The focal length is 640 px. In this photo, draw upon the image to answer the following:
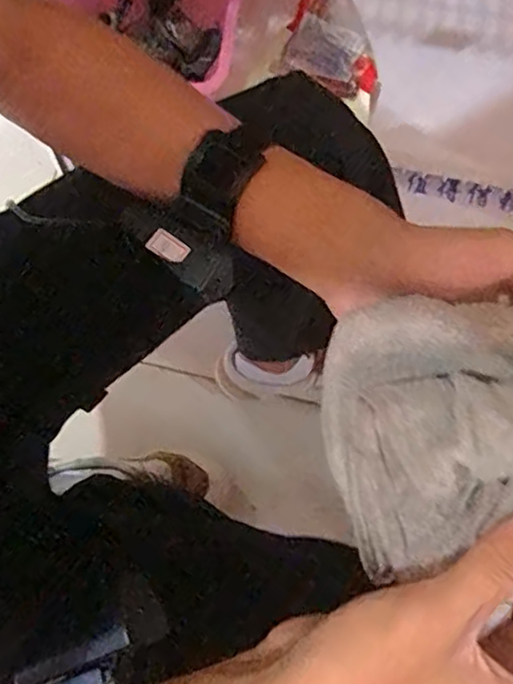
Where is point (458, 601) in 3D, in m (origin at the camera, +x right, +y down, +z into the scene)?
(0.071, 0.091, 0.234)

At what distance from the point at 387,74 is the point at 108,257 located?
425 mm

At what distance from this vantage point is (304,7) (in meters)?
0.75

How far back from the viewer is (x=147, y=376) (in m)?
0.92

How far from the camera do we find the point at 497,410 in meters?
0.27

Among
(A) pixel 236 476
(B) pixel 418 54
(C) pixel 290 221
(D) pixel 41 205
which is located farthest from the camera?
(A) pixel 236 476

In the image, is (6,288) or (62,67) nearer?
(62,67)

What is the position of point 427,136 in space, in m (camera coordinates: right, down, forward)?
(0.190, -0.230, 0.724)

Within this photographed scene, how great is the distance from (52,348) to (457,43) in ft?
1.90

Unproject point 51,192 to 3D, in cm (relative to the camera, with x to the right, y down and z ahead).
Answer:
(-16.1, -11.8, 49.3)

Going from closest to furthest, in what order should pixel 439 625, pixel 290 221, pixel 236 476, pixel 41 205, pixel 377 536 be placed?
pixel 439 625 → pixel 377 536 → pixel 290 221 → pixel 41 205 → pixel 236 476

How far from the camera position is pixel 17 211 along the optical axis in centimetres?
49.0

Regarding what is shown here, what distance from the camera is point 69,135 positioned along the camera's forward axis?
0.37 metres

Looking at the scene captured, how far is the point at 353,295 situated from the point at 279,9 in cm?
55.2

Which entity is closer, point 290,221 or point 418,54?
point 290,221

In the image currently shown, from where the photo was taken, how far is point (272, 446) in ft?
2.92

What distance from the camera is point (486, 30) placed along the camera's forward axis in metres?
0.76

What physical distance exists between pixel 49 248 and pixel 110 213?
0.185 feet

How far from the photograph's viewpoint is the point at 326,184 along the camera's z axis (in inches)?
13.43

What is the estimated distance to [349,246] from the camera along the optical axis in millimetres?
332

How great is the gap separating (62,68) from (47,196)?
0.524ft

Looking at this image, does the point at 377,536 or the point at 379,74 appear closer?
the point at 377,536

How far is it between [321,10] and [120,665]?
71.1cm
